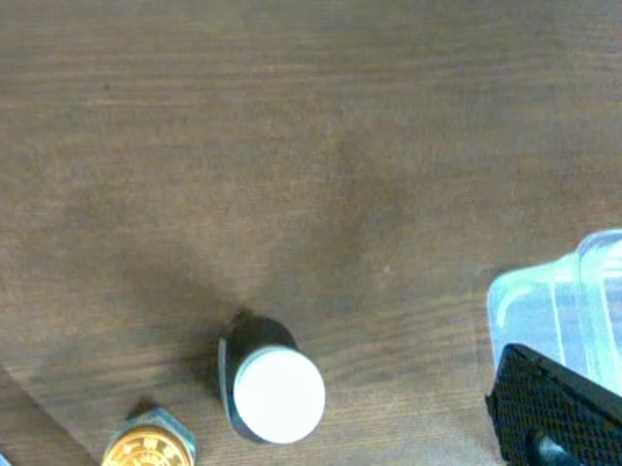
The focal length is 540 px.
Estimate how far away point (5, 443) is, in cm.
26.7
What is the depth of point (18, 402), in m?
0.27
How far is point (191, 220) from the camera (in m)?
0.30
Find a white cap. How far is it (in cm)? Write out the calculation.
Position in the image: (278, 386)
Endpoints: (278, 347), (278, 442)
Span in pixels = 442 - 347 = 95 px
Actual span ≈ 3.1 cm
Distance from the camera = focal length * actual span / span in pixels = 540 * 3.1 / 95 = 17.6 cm
